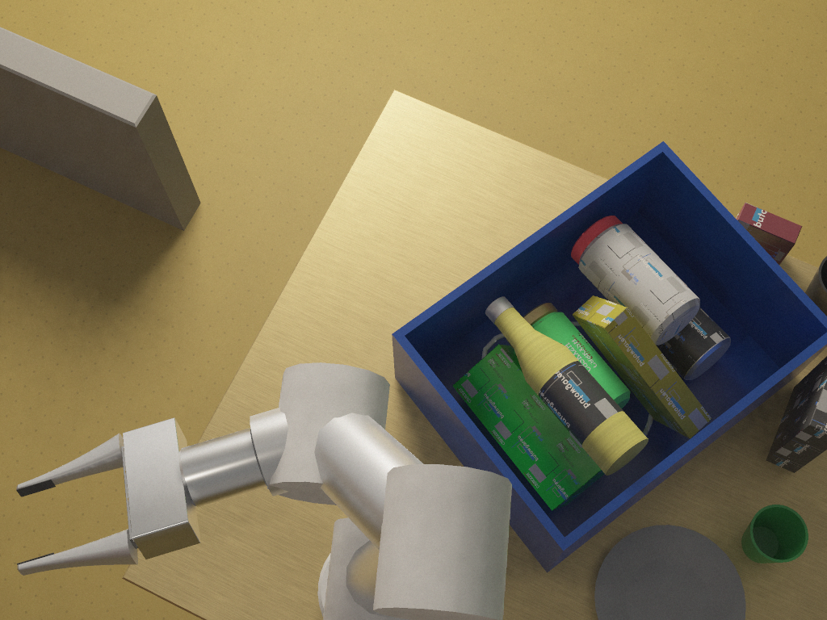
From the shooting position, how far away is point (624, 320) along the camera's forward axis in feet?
4.33

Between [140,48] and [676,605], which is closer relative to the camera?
[676,605]

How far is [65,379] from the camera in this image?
214.8 centimetres

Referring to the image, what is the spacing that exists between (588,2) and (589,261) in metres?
1.18

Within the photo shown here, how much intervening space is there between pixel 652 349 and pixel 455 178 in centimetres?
38.7

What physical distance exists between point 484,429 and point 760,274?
0.38m

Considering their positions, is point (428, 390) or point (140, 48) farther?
point (140, 48)

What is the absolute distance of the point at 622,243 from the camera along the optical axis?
4.525 feet

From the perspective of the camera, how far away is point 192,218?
2.26 meters

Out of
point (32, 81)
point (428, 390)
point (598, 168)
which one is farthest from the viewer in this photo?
point (598, 168)

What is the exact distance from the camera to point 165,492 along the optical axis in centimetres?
114.6

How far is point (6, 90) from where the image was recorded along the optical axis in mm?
1993

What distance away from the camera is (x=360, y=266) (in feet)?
5.01

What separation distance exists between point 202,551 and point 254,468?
30.1 centimetres

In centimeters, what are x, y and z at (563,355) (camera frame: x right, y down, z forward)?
(16.6, 5.0, 130.7)

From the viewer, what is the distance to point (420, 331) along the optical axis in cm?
134.3

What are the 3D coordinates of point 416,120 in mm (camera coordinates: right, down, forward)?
(4, -256, 1601)

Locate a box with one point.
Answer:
[527,429]
